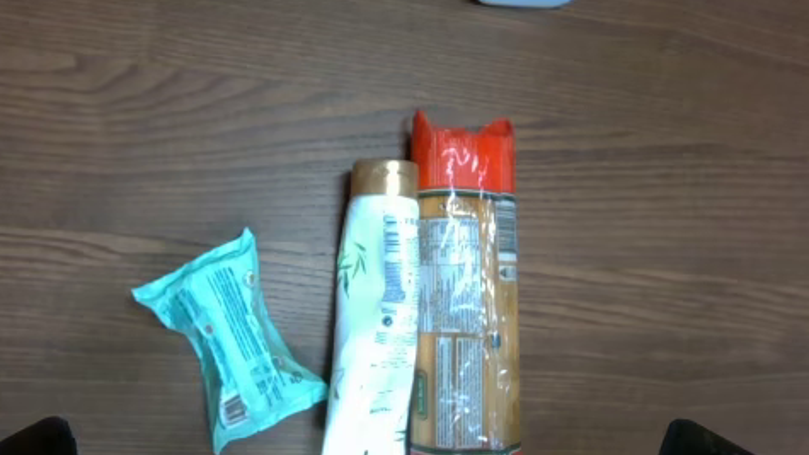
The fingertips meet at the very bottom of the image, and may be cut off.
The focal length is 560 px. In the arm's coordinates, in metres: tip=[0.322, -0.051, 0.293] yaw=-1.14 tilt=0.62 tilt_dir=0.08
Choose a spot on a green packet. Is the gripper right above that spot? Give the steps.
Green packet: pixel (206, 302)
Going straight down, the gripper lands at: (255, 356)
Error right in the picture: about -0.032 m
Error up in the picture: about 0.034 m
Picture right, in the arm's axes = (cos(yaw), sin(yaw)) = (cos(-1.14), sin(-1.14)) = (0.418, -0.909)
Picture up, in the arm's axes = (-sin(yaw), cos(yaw)) = (0.909, 0.418)
Move = error right * picture right + error up * picture up = -0.032 * (0.418, -0.909) + 0.034 * (0.909, 0.418) = (0.018, 0.043) m
New position = tip + move = (0.322, -0.051) + (0.018, 0.043) = (0.340, -0.008) m
Distance to move = sqrt(0.018^2 + 0.043^2) = 0.047 m
Lined up (within 0.02 m)? 0.047 >= 0.02, so no
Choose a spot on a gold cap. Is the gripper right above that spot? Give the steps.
Gold cap: pixel (384, 176)
Going straight down, the gripper lands at: (255, 356)
Error right in the picture: about 0.082 m
Error up in the picture: about 0.121 m
Picture right, in the arm's axes = (cos(yaw), sin(yaw)) = (cos(-1.14), sin(-1.14)) = (0.418, -0.909)
Picture up, in the arm's axes = (-sin(yaw), cos(yaw)) = (0.909, 0.418)
Move = error right * picture right + error up * picture up = 0.082 * (0.418, -0.909) + 0.121 * (0.909, 0.418) = (0.144, -0.024) m
New position = tip + move = (0.322, -0.051) + (0.144, -0.024) = (0.466, -0.075) m
Distance to move = sqrt(0.144^2 + (-0.024)^2) = 0.146 m
Lined up (within 0.02 m)? 0.146 >= 0.02, so no
